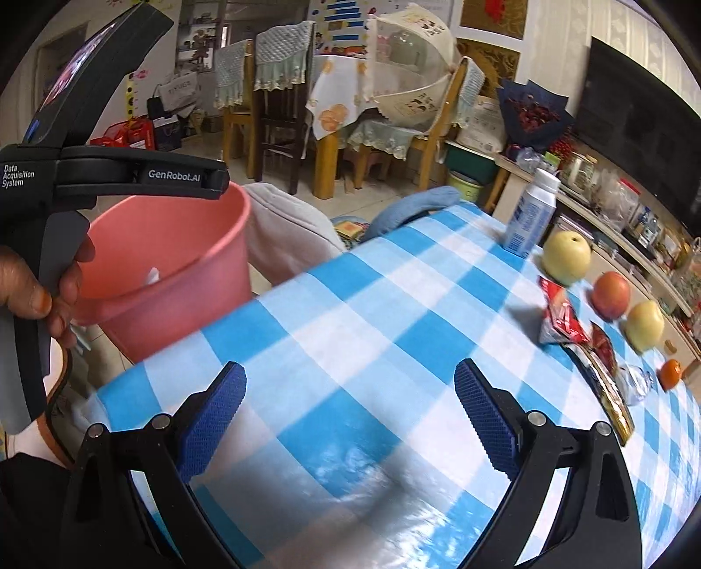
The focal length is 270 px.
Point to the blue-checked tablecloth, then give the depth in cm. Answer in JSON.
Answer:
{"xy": [351, 307], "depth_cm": 23.0}

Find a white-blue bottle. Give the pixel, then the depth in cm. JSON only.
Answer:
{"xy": [530, 215], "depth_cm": 30.9}

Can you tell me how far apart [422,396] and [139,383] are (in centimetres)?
20.7

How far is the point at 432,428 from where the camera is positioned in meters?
0.16

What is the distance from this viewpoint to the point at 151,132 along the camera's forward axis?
5.884ft

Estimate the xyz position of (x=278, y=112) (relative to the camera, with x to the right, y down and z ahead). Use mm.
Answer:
(-394, -950, 1176)

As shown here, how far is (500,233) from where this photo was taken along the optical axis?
0.40 metres

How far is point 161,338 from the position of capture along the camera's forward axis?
174mm

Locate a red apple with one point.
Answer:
[611, 296]

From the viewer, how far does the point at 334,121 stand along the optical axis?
1.09 metres

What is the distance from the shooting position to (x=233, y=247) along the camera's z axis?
199mm

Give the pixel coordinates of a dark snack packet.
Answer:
(609,394)

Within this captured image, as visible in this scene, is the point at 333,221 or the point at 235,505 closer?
the point at 235,505

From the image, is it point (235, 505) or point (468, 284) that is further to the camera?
point (468, 284)

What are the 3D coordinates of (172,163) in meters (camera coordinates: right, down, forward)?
(-0.079, -0.056, 0.090)

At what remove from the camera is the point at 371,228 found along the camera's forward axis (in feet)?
1.29

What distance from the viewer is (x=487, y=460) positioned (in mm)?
141

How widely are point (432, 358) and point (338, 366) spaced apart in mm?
74

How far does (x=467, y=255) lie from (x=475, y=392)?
0.870 ft

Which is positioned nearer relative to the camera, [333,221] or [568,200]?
[333,221]

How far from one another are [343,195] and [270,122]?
1.969 ft

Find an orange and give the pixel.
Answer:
(670,374)

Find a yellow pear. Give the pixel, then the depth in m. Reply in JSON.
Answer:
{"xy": [565, 258], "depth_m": 0.294}
